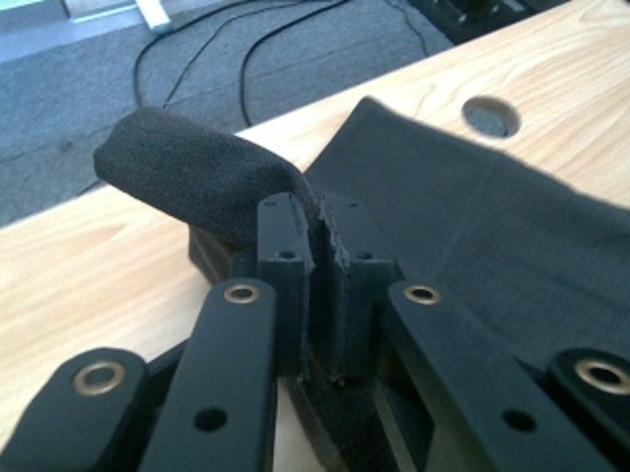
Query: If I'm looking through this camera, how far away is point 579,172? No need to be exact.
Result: 35 cm.
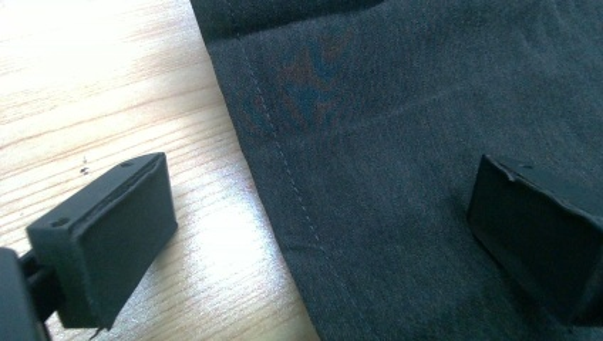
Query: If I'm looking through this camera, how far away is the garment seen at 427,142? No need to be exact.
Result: 10 cm.
